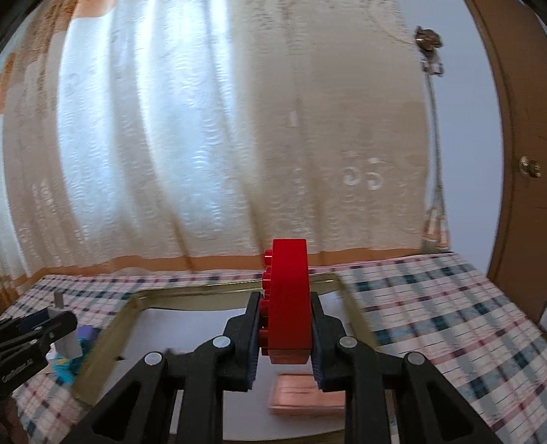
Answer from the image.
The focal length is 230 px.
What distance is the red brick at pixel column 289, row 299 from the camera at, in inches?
Approximately 3.9 inches.

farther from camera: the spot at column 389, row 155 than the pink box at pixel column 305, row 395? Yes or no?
Yes

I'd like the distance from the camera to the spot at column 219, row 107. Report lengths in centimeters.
Roughly 30.9 centimeters.

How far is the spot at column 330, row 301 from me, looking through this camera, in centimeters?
Around 27.0 centimeters.

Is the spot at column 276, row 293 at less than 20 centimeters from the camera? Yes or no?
Yes

